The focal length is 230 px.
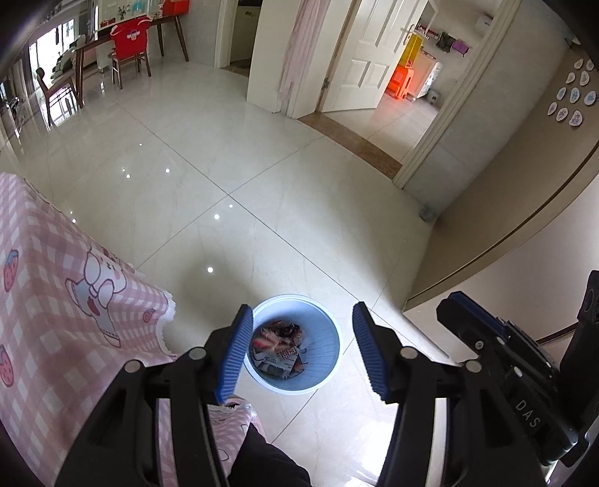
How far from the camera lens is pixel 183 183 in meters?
0.940

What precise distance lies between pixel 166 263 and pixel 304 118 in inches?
51.71

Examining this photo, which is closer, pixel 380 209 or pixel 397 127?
pixel 380 209

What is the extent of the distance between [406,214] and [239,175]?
2.972 feet

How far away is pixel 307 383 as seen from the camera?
506 mm

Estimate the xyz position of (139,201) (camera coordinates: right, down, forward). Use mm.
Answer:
(-734, -220, 841)

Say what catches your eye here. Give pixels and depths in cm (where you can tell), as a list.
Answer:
- pink checked cloth (56, 299)
- beige wall (505, 209)
- light blue trash bin (330, 352): 55.6 cm

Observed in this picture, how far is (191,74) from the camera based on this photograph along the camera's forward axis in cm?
160.4

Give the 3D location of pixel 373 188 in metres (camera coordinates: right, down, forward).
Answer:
(0.407, -0.348, 1.219)

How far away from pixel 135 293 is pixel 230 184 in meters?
0.848

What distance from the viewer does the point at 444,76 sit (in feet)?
7.904

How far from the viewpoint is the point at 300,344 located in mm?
687

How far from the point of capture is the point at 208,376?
6.9 centimetres

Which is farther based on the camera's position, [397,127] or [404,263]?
[397,127]

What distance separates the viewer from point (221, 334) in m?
0.093

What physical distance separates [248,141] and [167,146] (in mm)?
473

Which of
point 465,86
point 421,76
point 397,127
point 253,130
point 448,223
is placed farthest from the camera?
point 421,76

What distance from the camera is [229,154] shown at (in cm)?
109.4
